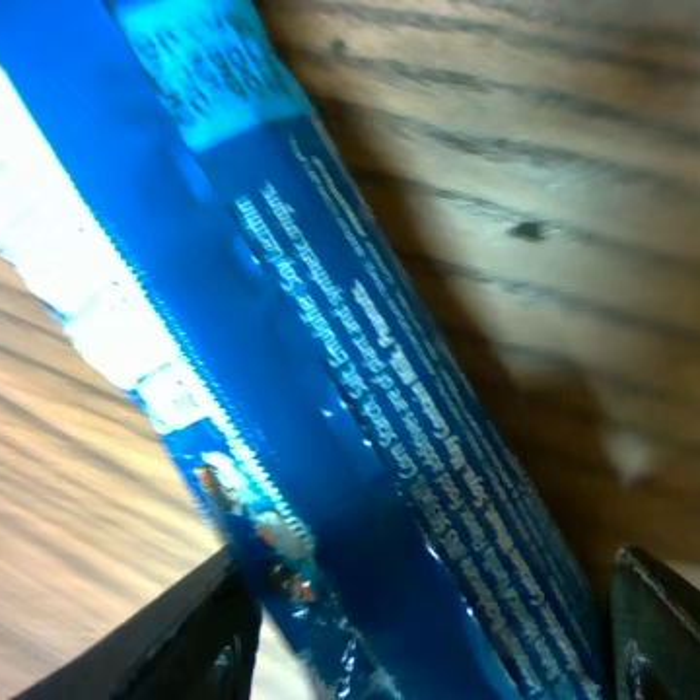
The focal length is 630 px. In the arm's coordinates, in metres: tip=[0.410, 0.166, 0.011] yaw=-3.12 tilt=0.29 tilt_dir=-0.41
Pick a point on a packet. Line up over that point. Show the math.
Packet: pixel (109, 127)
Spot straight below the gripper: (428, 579)
Error right in the picture ≈ -0.032 m
Error up in the picture ≈ 0.064 m
Picture right, in the arm's axes = (cos(yaw), sin(yaw)) = (cos(-3.12), sin(-3.12)) = (-1.000, -0.022)
Picture up, in the arm's axes = (-sin(yaw), cos(yaw)) = (0.022, -1.000)
Move = error right × picture right + error up × picture up = -0.032 × (-1.000, -0.022) + 0.064 × (0.022, -1.000) = (0.033, -0.063) m
Goal = tip + move = (0.410, 0.166) + (0.033, -0.063) = (0.443, 0.103) m
Length of the move = √(0.033² + (-0.063)²) = 0.071 m
Lined up to begin with (within 0.02 m)? 0.071 ≥ 0.02, so no
